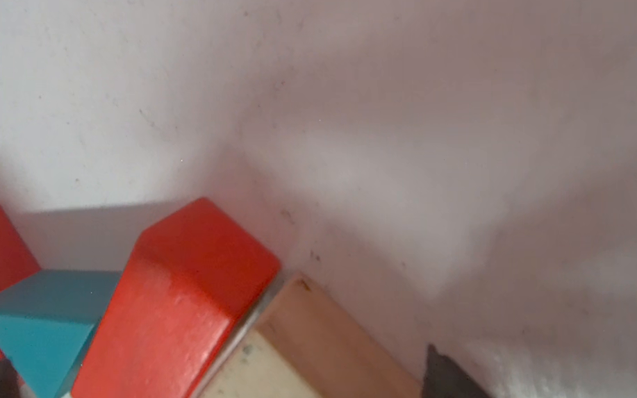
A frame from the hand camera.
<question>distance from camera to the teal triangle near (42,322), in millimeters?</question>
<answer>~134 millimeters</answer>
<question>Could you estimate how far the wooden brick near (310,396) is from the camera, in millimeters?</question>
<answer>~110 millimeters</answer>
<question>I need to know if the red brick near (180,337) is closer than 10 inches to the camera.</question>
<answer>yes</answer>
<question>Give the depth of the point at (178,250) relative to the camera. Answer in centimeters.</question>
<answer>~11.7 centimeters</answer>
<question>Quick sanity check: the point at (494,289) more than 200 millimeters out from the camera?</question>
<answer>no</answer>
